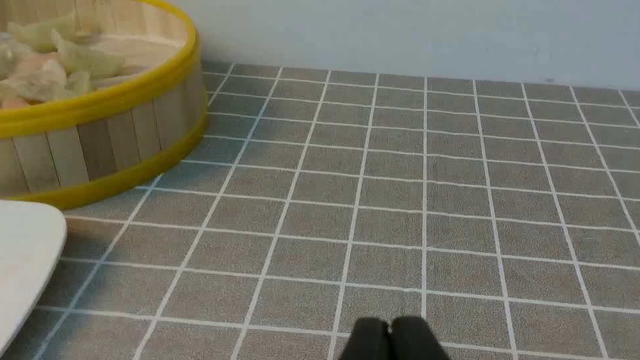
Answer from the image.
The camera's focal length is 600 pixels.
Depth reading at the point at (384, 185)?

Roughly 42.5 cm.

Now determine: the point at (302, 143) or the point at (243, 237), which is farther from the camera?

The point at (302, 143).

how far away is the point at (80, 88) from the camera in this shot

Roughly 47.9 cm.

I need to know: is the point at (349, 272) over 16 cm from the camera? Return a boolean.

True

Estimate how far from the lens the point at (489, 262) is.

Roughly 35.4 cm.

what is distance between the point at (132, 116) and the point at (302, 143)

Roughly 13.0 cm.

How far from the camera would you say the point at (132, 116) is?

Roughly 40.2 cm.

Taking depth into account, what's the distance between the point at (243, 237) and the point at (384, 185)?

Roughly 10.9 cm.

